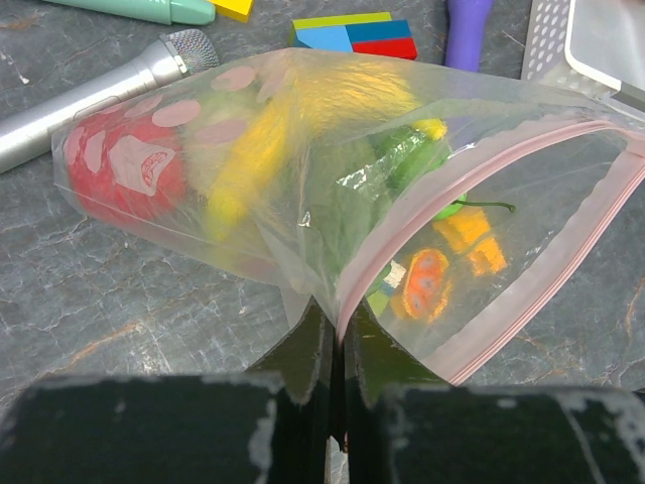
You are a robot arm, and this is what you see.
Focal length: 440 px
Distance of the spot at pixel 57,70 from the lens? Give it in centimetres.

36.9 centimetres

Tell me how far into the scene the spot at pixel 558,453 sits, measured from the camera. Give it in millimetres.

29 millimetres

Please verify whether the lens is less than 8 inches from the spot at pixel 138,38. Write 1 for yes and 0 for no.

0

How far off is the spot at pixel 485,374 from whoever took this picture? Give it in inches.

15.8 inches

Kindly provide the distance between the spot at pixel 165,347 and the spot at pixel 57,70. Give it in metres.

0.245 metres

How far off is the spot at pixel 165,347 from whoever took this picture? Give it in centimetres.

34.9 centimetres

